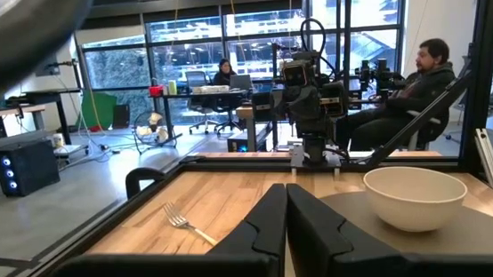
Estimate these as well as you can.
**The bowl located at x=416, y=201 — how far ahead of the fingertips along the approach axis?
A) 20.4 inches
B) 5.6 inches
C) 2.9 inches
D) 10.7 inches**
D)

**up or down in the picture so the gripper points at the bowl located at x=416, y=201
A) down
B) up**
A)

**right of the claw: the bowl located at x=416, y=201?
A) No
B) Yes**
B)

